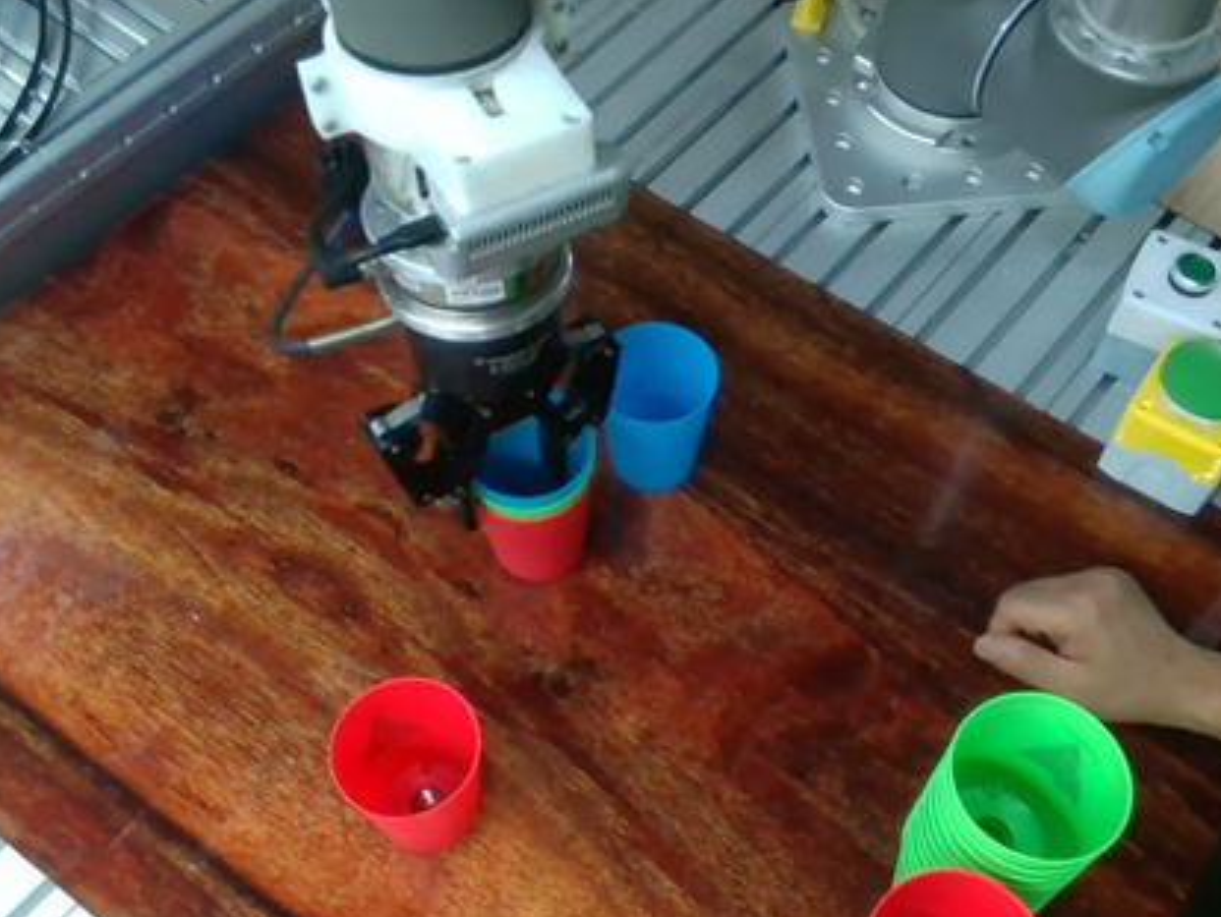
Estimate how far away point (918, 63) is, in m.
0.964
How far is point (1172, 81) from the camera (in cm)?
82.7
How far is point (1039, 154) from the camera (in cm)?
91.1
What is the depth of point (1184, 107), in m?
0.839
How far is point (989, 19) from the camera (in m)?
0.902
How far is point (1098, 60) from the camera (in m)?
0.828
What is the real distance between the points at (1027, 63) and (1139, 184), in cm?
10.7
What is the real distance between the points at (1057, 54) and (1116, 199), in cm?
10.1
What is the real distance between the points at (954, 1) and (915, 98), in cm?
9.1
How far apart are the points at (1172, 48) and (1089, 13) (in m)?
0.053
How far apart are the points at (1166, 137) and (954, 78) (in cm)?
16.3
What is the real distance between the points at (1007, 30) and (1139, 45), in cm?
10.8
